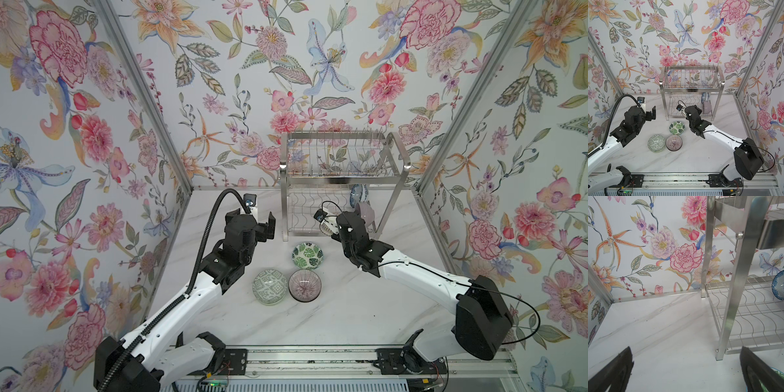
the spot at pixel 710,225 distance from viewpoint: 0.290 meters.
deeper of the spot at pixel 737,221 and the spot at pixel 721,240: The spot at pixel 721,240.
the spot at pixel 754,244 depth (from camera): 0.131 meters.
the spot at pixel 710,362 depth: 0.351 meters.
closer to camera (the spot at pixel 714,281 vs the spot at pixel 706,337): The spot at pixel 706,337.
